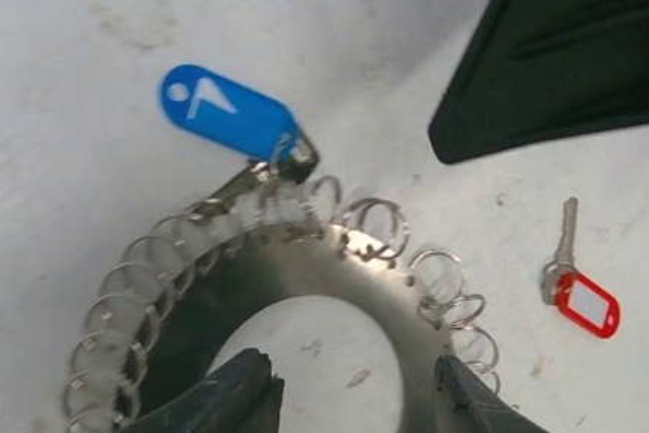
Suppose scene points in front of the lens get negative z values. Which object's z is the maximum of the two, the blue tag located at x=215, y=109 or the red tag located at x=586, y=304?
The blue tag
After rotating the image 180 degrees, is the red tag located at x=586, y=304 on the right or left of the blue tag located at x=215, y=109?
Left
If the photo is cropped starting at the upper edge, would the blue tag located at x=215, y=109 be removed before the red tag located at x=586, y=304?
Yes
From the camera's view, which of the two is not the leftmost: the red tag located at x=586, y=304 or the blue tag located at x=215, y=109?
The red tag
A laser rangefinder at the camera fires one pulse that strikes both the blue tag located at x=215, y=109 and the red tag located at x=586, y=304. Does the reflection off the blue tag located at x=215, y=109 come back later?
No
